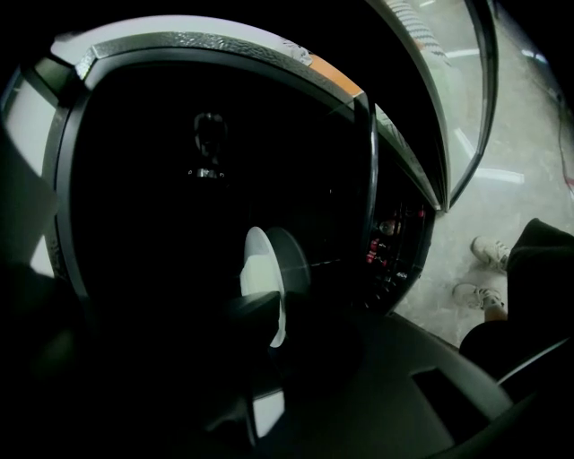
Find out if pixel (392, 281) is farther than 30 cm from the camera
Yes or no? Yes.
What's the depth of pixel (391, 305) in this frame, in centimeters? About 29 cm.
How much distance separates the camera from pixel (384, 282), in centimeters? About 40 cm.
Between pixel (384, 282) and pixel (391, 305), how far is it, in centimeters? About 11 cm.
